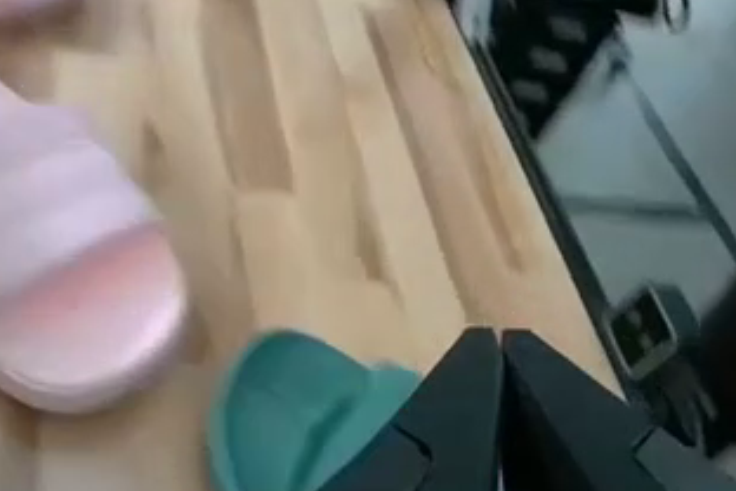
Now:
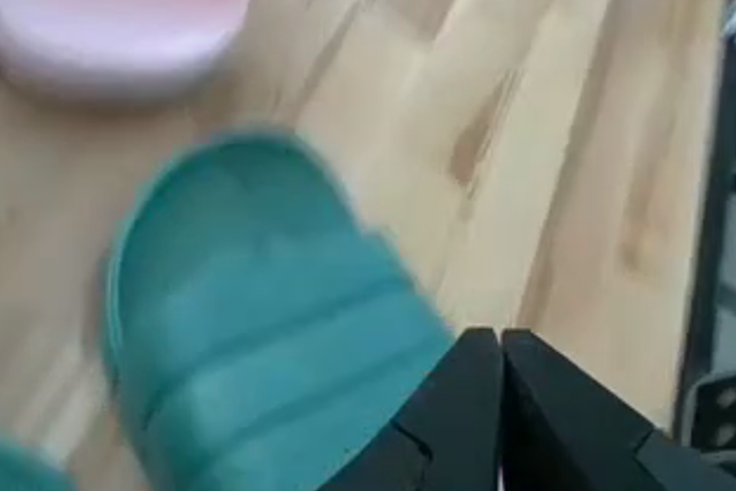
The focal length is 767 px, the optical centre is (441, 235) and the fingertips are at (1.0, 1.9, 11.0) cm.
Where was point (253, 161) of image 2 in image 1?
[266, 364]
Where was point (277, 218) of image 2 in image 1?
[303, 396]
